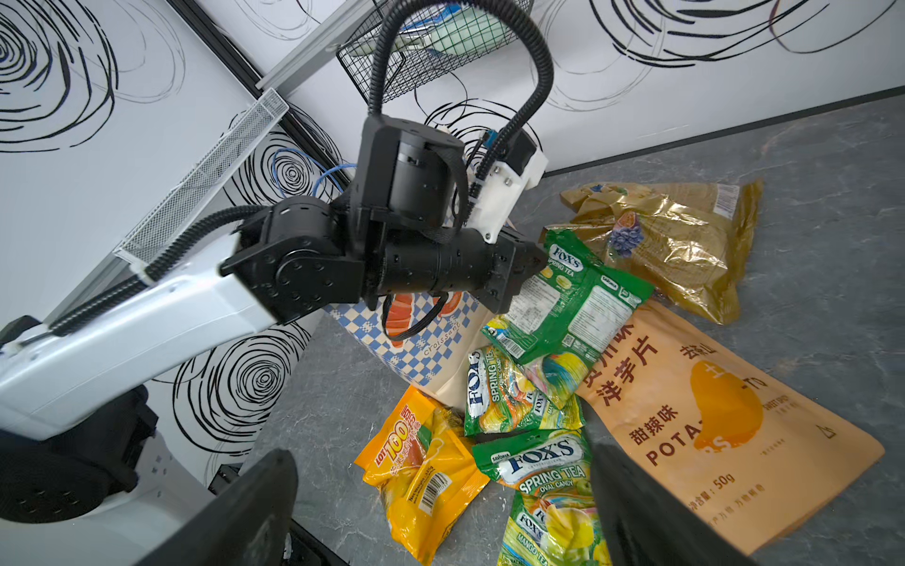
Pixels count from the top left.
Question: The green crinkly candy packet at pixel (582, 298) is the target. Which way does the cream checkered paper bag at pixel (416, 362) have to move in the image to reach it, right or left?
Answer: right

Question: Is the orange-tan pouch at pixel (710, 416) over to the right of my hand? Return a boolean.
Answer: true

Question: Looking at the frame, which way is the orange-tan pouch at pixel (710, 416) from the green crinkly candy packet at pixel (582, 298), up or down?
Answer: down

